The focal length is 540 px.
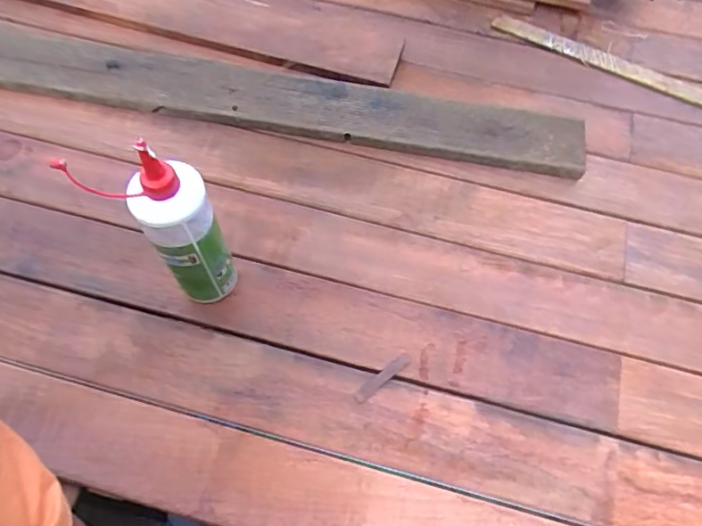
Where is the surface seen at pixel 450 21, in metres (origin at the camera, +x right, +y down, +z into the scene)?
(0.154, -0.375, 0.842)

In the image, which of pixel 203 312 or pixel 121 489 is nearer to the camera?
pixel 121 489

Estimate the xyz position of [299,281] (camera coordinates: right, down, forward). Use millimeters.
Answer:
(-60, 21, 633)

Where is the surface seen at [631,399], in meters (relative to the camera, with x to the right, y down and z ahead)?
(0.302, 0.148, 0.581)

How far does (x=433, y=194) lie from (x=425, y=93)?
16.6 cm

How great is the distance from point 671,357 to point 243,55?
68.5 centimetres

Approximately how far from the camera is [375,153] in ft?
2.355

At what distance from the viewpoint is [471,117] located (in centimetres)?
72.3

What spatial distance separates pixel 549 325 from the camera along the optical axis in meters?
0.616

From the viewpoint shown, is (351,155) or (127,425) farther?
(351,155)

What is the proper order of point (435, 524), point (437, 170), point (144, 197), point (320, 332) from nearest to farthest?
1. point (144, 197)
2. point (435, 524)
3. point (320, 332)
4. point (437, 170)

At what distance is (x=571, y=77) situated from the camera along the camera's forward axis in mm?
779

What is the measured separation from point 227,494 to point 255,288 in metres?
0.219

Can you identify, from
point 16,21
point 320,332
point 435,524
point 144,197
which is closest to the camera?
point 144,197

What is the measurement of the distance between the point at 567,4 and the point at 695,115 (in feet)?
0.850

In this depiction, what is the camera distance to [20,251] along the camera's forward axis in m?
0.636

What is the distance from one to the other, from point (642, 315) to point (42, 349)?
0.673 m

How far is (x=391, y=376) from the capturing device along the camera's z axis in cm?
58.5

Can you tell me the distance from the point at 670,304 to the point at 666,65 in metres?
0.405

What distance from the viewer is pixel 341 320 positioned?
0.614 m

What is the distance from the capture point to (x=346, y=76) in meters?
0.756

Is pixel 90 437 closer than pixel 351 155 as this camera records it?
Yes

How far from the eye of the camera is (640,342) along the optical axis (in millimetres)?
609
